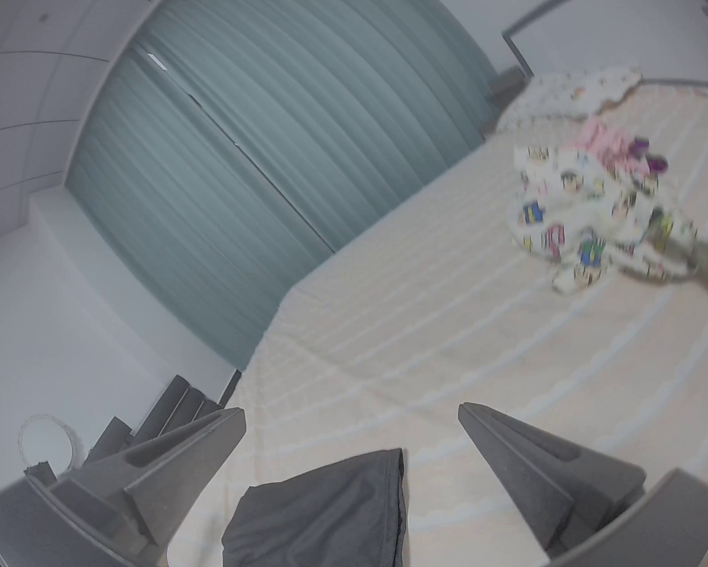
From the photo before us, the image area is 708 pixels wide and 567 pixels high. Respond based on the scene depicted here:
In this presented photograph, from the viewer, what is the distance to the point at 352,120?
1.304 m

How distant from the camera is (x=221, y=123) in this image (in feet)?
4.137

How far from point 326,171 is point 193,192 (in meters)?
1.010

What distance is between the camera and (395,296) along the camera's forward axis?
56.0cm

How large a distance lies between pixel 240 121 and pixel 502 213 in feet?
5.294

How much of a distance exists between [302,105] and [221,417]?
168.4 cm

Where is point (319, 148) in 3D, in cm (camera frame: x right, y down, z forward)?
(-21.8, -86.7, 137.8)

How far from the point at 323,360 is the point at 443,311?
303mm

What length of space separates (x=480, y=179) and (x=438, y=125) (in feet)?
2.849

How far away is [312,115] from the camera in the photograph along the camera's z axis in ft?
4.213

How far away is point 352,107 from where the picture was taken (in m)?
1.266

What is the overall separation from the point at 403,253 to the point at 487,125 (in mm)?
1307

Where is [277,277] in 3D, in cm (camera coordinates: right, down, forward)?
(-60.5, -4.9, 179.0)

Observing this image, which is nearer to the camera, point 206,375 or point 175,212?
point 175,212

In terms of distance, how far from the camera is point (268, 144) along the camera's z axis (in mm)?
1353

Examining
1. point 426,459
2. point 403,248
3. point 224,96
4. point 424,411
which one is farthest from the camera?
point 224,96

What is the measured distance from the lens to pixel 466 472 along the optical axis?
0.614 ft

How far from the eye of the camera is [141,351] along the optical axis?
158.4 cm

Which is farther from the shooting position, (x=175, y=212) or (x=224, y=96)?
(x=175, y=212)

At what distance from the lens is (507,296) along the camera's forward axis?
330 mm

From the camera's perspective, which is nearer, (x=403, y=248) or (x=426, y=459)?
(x=426, y=459)

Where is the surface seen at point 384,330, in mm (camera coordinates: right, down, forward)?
(64, 98, 486)

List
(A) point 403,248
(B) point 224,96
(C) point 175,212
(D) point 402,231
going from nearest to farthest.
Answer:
(A) point 403,248 < (D) point 402,231 < (B) point 224,96 < (C) point 175,212
